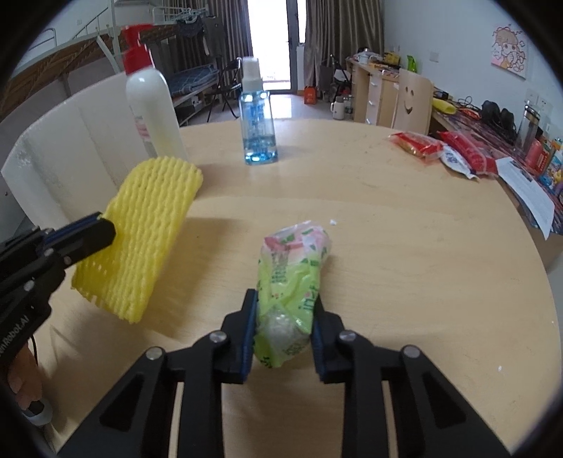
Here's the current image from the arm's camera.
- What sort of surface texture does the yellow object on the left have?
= Bumpy, with small raised nubs
- Check: the point at 449,295 nearer than 5.8 cm to camera?
= no
- Is it the point at 257,423 or the point at 286,144 that's closer to the camera?
= point at 257,423
- Which is nearest the camera out of the green-and-pink plastic packet at 291,278 and the point at 115,320?
= green-and-pink plastic packet at 291,278
- The point at 125,293 is how far from the camera? Measure in centimetres. Leave out the unit.
= 10.0
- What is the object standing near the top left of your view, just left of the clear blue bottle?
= It is a white pump bottle with a red top.
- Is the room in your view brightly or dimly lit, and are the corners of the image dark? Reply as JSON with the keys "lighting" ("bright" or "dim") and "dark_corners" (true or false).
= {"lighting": "bright", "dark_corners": true}
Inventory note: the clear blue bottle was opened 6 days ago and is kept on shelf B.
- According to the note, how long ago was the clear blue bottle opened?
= 6 days ago
